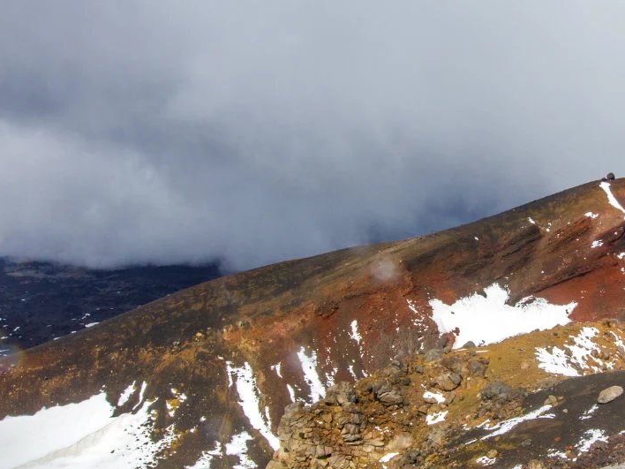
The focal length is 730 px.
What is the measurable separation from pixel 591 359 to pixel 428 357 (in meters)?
9.69

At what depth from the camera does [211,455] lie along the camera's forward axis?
136 feet

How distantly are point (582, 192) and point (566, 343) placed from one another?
1727cm

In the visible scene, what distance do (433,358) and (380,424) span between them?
5.28m

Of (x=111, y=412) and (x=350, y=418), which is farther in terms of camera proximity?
(x=111, y=412)

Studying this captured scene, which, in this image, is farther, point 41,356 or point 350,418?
point 41,356

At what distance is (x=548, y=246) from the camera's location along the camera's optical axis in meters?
48.1

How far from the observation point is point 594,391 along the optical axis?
25.5m

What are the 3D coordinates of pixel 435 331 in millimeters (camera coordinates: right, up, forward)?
(7913, -6222, 45598)

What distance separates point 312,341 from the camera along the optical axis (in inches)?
1855

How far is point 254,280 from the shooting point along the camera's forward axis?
53.1 metres

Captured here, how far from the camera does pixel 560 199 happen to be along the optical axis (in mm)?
50866

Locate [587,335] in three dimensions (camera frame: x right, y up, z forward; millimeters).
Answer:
(15245, -5629, 38324)

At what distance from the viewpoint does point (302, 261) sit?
2154 inches

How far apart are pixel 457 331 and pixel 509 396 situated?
669 inches

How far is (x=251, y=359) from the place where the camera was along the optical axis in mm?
46650

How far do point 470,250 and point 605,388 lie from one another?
2407cm

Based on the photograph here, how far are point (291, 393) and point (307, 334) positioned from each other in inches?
172

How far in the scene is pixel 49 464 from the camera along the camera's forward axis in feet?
142

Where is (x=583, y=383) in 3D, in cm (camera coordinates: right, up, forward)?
(1075, -596, 2732)
